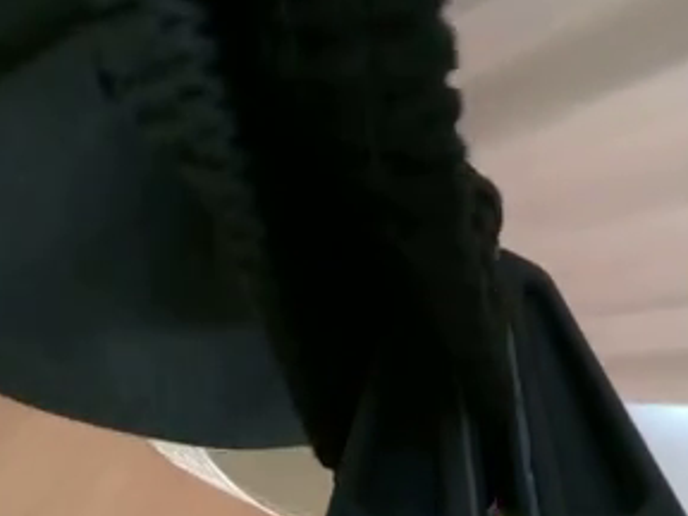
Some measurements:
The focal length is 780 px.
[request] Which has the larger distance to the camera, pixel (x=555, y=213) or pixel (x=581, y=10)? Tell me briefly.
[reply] Pixel (x=555, y=213) is the more distant one.
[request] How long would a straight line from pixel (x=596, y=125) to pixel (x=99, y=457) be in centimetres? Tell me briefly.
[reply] Roughly 83.5 centimetres.
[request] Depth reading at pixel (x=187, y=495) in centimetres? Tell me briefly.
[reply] Around 121.0 centimetres.
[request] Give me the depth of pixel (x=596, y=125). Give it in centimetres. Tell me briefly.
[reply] 95.6 centimetres from the camera.
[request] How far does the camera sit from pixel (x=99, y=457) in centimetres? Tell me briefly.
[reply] The camera is 115.2 centimetres from pixel (x=99, y=457).
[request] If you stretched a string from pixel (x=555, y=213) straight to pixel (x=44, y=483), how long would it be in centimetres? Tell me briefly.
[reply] I'd say 83.2 centimetres.
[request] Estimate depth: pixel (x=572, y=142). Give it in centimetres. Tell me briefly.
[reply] It's roughly 100.7 centimetres from the lens.
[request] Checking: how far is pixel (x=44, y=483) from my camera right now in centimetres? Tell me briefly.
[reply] Looks like 110.5 centimetres.
